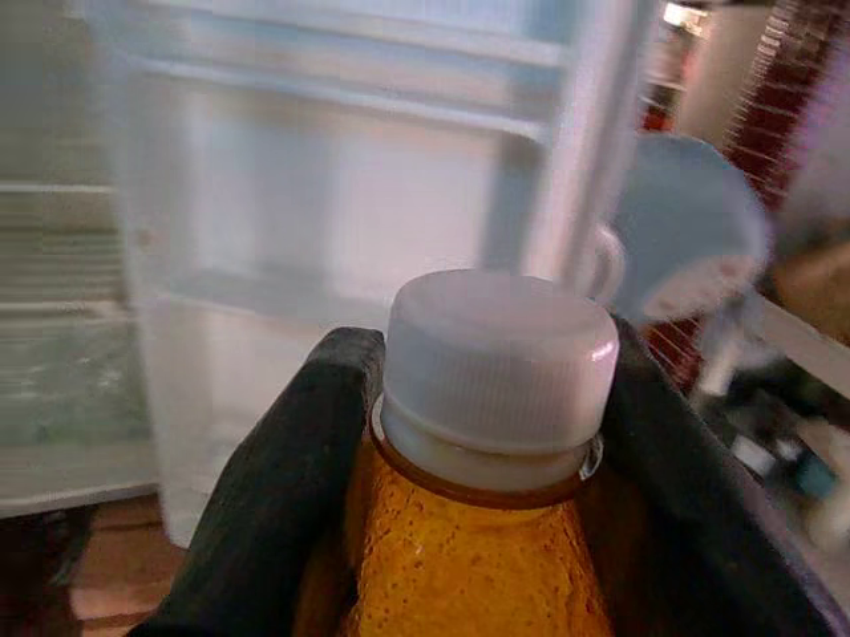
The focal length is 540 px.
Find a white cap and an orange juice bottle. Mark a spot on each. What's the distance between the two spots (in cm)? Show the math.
White cap: at (500, 368), depth: about 5.9 cm
Orange juice bottle: at (470, 550), depth: about 6.4 cm
Gap in the image plane: about 2.2 cm
Depth gap = 6.4 - 5.9 = 0.5 cm
Distance = sqrt(gap in the image plane^2 + depth gap^2) = sqrt(2.2^2 + 0.5^2) = 2.3 cm
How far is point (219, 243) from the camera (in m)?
0.49
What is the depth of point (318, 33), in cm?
35.8
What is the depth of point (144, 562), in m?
0.72
